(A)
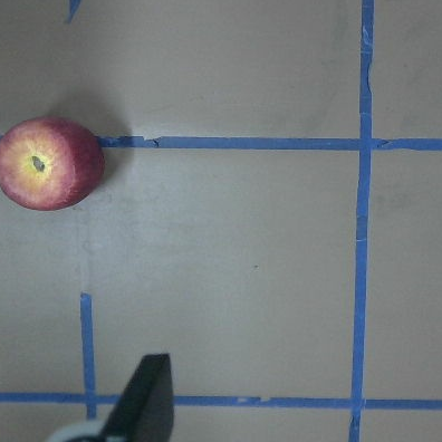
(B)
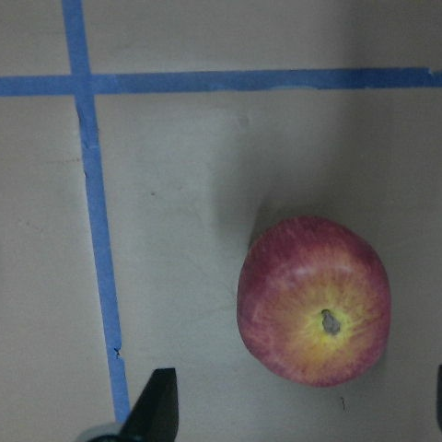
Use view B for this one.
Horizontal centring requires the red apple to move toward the left.
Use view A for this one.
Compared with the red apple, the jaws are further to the right in the image.
